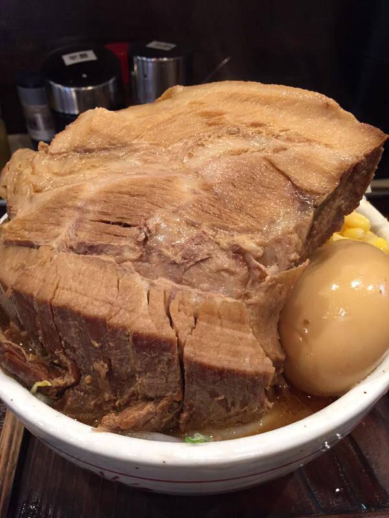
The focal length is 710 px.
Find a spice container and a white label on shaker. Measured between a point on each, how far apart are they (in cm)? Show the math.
Spice container: pixel (82, 82), depth ≈ 70.3 cm
White label on shaker: pixel (78, 57), depth ≈ 71.8 cm
Gap across the image ≈ 3.0 cm
Depth gap = 71.8 - 70.3 = 1.5 cm
Distance = sqrt(gap across the image^2 + depth gap^2) = sqrt(3.0^2 + 1.5^2) = 3.4 cm
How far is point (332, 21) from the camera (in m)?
0.727
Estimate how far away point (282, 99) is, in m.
0.463
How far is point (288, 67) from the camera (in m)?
0.761
